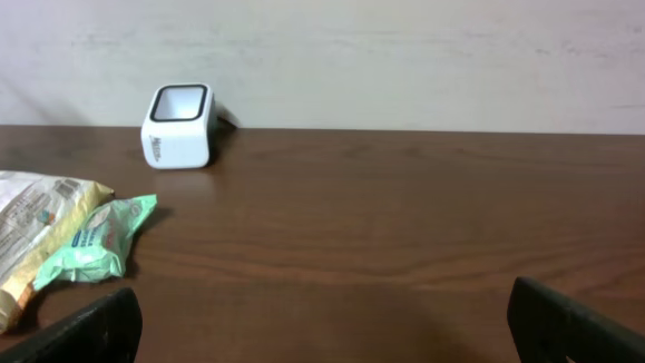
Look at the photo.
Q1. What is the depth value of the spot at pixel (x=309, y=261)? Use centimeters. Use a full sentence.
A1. The estimated depth of the spot at pixel (x=309, y=261) from the camera is 34.0cm.

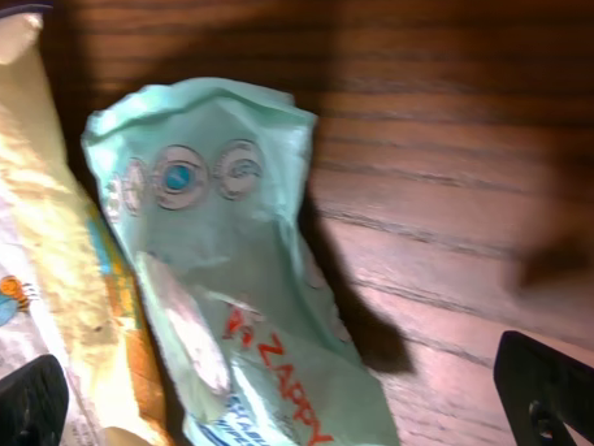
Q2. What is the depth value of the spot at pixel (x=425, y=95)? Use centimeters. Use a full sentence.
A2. The estimated depth of the spot at pixel (x=425, y=95) from the camera is 9.9cm.

